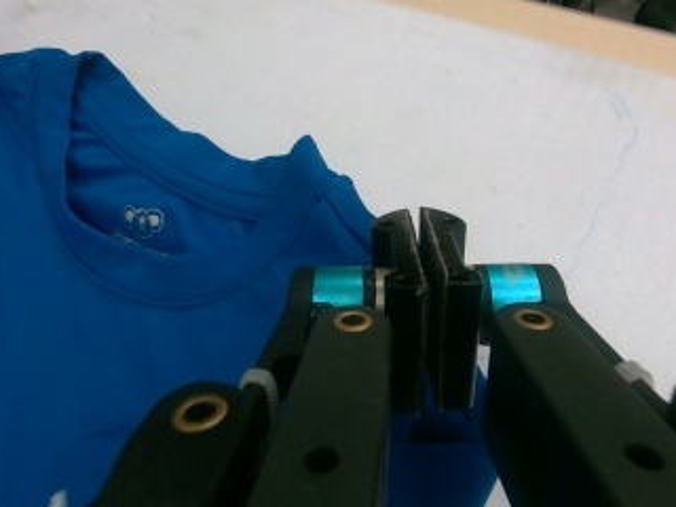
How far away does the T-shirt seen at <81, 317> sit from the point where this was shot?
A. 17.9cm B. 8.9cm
A.
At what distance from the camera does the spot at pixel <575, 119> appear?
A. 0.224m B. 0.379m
A.
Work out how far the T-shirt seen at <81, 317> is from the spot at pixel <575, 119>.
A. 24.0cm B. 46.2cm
A.
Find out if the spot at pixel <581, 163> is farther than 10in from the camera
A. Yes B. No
B.
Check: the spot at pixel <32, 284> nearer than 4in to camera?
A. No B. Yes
A.
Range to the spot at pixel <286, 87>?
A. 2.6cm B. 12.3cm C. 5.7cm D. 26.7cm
D.
